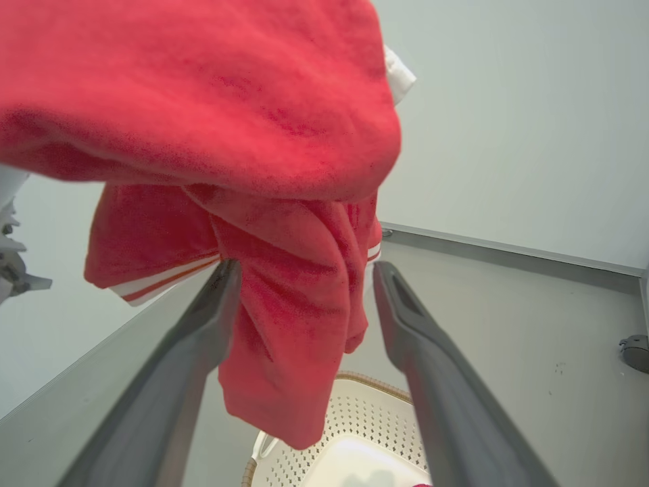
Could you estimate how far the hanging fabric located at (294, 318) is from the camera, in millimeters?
122 millimeters
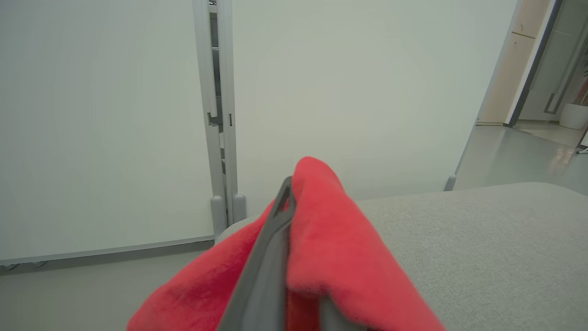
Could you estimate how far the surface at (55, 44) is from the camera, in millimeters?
467 millimeters
